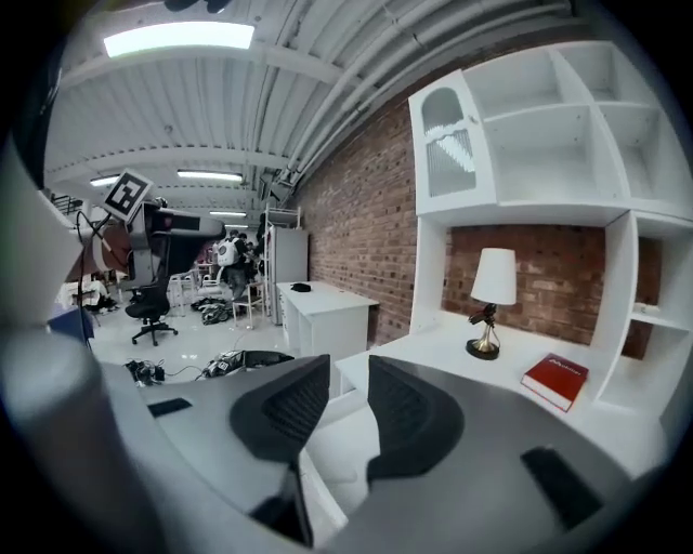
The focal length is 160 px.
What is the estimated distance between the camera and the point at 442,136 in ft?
1.539

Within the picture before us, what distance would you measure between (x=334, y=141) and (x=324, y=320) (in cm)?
222.8

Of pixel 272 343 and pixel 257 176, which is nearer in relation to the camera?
pixel 272 343

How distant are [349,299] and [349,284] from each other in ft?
1.072

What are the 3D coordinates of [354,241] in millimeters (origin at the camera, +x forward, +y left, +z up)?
(1583, -64, 305)

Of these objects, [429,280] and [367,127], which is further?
[367,127]

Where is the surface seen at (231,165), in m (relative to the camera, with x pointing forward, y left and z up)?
(2.600, 2.438, 2.254)

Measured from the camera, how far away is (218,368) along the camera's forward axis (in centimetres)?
107.6

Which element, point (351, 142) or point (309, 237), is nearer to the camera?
point (351, 142)

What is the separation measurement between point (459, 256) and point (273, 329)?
263.0 cm

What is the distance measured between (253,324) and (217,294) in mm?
1218

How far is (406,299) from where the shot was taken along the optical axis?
3.493ft

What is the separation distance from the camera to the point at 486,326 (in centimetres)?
47.6

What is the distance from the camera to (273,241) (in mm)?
2333

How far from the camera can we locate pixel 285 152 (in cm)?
246.0

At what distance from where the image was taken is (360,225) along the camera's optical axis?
1.499 m

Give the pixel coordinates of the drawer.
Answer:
[326,437]

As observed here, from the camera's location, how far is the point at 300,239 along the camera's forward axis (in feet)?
8.380
